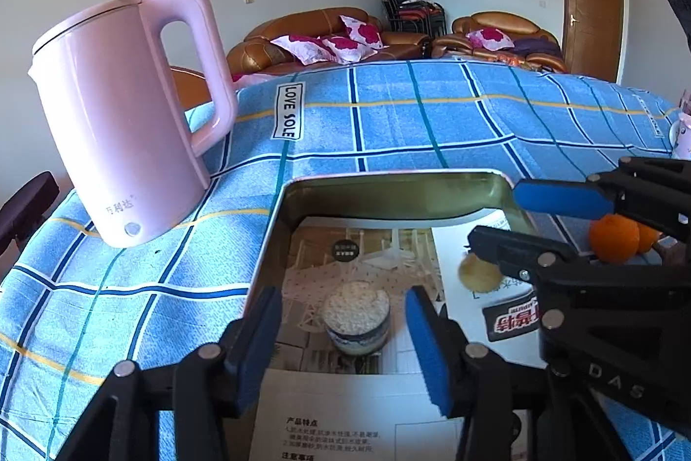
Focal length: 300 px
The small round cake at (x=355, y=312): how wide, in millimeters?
about 31 mm
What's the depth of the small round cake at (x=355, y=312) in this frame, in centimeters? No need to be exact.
about 14 cm
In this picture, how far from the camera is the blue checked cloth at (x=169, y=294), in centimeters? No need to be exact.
about 18 cm
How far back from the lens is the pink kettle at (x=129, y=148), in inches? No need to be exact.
about 8 in
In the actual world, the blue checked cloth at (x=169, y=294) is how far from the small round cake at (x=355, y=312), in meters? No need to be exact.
about 0.13 m
